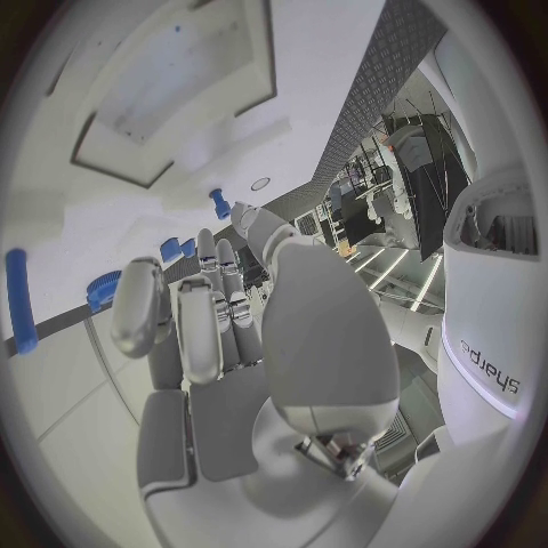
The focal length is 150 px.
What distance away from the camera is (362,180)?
210.5 cm

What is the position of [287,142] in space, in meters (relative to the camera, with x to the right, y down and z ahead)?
(0.016, -0.087, 0.109)

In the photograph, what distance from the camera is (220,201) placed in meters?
0.12

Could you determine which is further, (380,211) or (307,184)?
(380,211)

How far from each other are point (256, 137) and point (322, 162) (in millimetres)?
150

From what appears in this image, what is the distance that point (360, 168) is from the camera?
2.06 metres

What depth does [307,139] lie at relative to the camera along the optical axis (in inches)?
4.67

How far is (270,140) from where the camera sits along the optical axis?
0.322 feet

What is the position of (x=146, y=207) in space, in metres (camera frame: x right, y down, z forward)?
(-0.090, -0.040, 0.089)

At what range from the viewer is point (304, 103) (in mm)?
75

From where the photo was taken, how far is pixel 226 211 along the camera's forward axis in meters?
0.12

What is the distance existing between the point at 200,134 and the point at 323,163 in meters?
0.20

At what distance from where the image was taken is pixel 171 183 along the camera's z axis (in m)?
0.08

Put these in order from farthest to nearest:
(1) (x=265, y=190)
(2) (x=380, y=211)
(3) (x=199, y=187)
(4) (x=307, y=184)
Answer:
(2) (x=380, y=211), (4) (x=307, y=184), (1) (x=265, y=190), (3) (x=199, y=187)

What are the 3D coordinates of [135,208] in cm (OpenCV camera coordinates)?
(-9.5, -3.7, 8.2)

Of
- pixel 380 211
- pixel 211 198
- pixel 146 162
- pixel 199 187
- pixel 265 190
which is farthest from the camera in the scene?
pixel 380 211

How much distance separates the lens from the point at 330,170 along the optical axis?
0.786 ft

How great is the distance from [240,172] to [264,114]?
51mm

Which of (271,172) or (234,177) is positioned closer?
(234,177)

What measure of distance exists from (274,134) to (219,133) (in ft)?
0.15

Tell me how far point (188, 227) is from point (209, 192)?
0.06 m

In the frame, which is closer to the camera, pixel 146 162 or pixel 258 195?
pixel 146 162

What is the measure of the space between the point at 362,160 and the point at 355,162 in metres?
0.25
